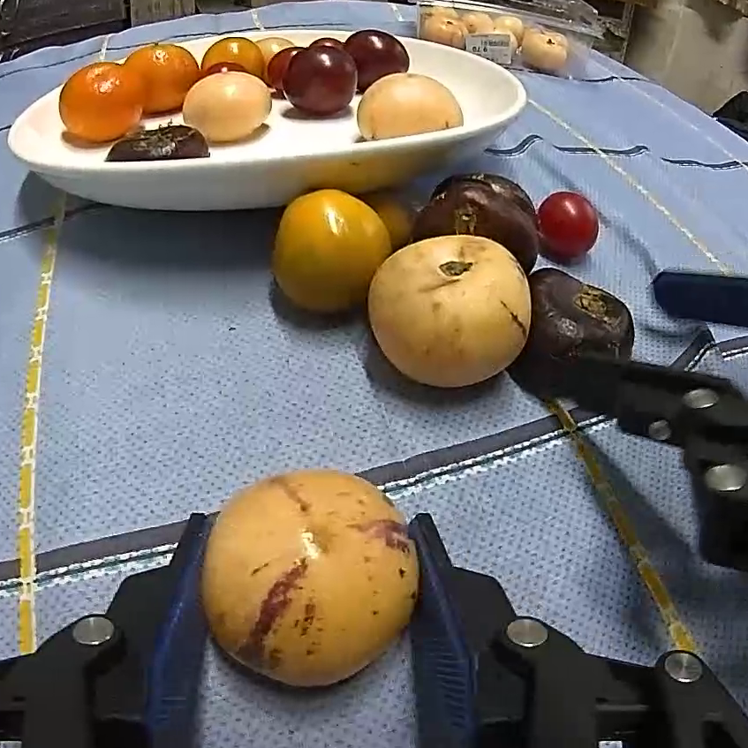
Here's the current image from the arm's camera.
Query: Which sits in front relative to the camera, the tan round fruit at (312, 561) or the dark fruit at (321, 79)?
Result: the tan round fruit
Query: More than 2 centimetres wide: is that true of the tan round fruit at (312, 561)?
Result: yes
Query: Estimate, in the real 3D scene, the distance from the tan round fruit at (312, 561) to the white plate at (298, 154). Round it. Write numbers in words.
Result: twelve centimetres
Query: Depth of the white plate from the viewer? Round it. Write numbers in words.
Result: fifteen centimetres
